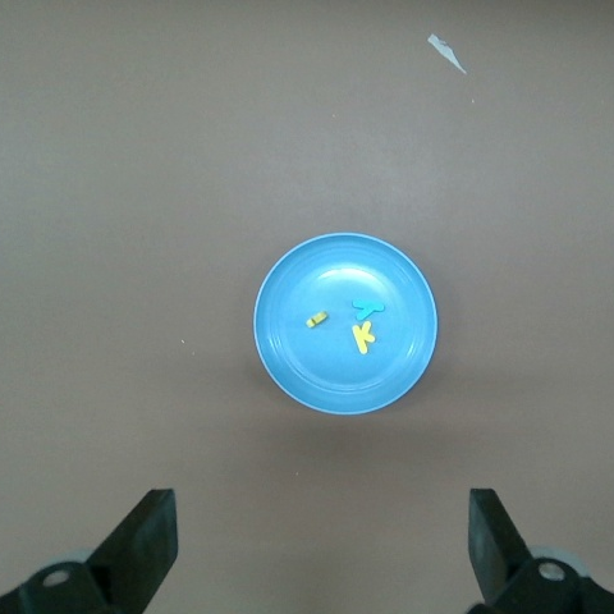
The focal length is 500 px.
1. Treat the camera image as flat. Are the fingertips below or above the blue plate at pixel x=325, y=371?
below
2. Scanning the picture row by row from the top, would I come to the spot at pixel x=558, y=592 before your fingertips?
no
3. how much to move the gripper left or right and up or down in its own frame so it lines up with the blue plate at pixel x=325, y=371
2 centimetres to the left, then 4 centimetres down
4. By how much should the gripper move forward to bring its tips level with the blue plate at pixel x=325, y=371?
39 centimetres
